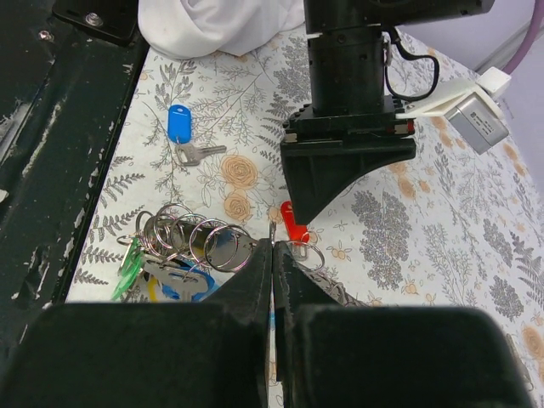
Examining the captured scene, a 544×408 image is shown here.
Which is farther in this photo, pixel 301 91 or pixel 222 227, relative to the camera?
pixel 301 91

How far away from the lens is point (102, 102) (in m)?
0.298

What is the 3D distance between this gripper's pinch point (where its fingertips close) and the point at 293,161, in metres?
0.126

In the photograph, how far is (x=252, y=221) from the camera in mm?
312

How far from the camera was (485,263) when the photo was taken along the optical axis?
0.445 m

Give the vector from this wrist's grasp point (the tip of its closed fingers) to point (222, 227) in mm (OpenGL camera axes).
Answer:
(-43, 2, -129)

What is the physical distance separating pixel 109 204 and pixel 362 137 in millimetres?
199

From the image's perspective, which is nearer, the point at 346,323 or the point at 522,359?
the point at 346,323

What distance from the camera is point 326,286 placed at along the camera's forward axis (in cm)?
31.3

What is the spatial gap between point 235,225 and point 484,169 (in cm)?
48.0

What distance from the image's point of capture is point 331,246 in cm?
34.1

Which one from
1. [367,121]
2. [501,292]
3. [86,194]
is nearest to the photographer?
[367,121]

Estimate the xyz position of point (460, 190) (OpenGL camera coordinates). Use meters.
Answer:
(0.279, 0.026, -0.498)

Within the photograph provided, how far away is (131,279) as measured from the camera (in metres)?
0.237

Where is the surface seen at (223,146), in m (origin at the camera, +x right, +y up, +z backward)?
(-0.051, 0.061, -0.333)

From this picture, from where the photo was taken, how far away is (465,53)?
2.519 feet

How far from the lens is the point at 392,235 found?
38.8 centimetres

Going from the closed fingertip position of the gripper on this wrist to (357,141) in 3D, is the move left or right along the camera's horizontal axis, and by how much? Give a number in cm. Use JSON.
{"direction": "right", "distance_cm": 5.8}

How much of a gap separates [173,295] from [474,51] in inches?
33.81

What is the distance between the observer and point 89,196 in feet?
0.841

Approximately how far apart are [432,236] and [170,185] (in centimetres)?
32.3

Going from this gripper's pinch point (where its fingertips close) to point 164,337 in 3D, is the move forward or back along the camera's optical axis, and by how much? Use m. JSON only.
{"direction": "back", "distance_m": 0.117}

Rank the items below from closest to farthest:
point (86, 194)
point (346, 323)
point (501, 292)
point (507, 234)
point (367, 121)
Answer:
1. point (346, 323)
2. point (367, 121)
3. point (86, 194)
4. point (501, 292)
5. point (507, 234)

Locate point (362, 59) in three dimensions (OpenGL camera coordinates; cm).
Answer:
(5.8, 9.8, -21.9)

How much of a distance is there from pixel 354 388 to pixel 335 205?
345mm

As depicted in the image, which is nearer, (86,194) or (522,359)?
(86,194)

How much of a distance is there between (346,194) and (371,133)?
0.518 ft
